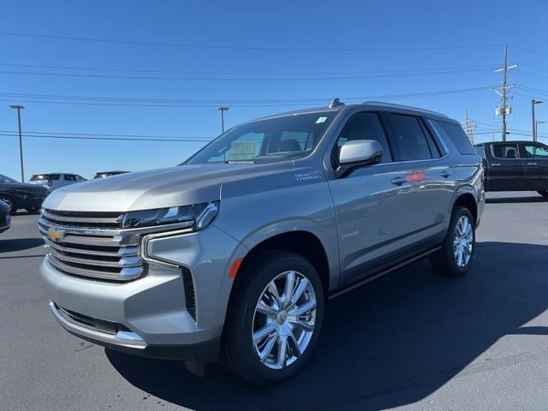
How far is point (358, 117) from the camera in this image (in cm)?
380

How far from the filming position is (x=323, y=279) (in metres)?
3.21

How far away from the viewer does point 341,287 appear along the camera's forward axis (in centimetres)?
335

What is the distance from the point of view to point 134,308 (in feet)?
7.44

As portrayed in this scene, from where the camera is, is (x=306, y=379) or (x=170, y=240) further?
(x=306, y=379)

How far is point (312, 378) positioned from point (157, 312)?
4.12 ft

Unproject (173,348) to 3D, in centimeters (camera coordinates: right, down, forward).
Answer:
(-55, 78, 232)

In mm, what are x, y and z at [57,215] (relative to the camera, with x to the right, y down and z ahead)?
(-1373, 63, 2693)

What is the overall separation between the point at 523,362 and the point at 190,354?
2381 millimetres

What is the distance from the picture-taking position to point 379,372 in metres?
2.95

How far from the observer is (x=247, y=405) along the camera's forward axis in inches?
103

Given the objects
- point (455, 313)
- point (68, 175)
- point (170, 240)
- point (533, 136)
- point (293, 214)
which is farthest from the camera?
point (533, 136)

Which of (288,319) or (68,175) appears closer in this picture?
(288,319)

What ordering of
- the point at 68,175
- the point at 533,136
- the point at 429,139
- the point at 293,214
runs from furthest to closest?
the point at 533,136 > the point at 68,175 > the point at 429,139 > the point at 293,214

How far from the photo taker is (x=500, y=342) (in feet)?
11.1

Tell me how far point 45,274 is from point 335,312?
259 cm

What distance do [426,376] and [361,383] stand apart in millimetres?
459

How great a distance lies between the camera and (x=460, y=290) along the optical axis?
15.5 ft

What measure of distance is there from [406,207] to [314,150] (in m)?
1.25

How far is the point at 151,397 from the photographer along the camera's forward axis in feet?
8.96

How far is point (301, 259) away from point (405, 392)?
1.07 m

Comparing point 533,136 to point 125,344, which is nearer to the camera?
point 125,344

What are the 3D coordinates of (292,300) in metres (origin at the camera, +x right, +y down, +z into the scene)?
(0.13, 0.65, 2.88)
